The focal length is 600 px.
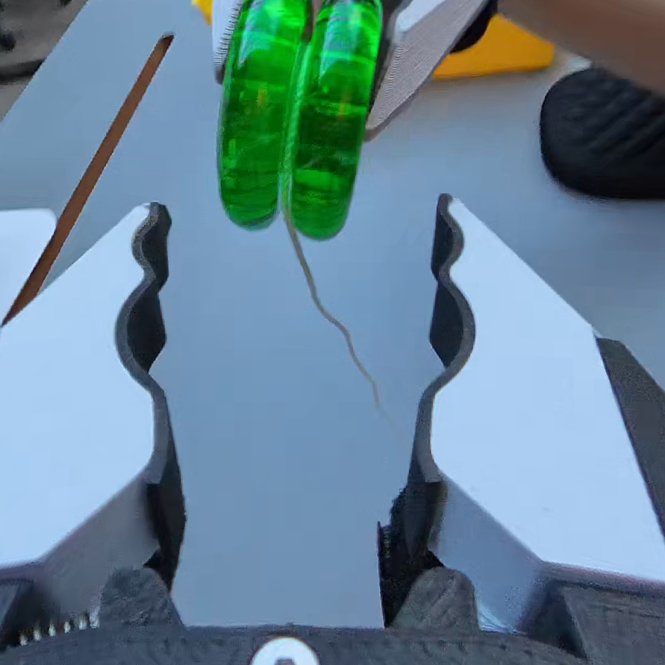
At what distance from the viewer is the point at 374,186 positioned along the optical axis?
1.447ft

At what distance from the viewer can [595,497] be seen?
7.3cm

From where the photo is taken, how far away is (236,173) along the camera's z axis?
0.120m

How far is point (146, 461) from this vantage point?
0.074 meters

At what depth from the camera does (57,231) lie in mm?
501

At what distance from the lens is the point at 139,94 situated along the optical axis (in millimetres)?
588

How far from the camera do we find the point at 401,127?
0.468m

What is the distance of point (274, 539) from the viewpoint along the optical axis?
324 millimetres

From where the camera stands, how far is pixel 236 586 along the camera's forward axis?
0.316 meters
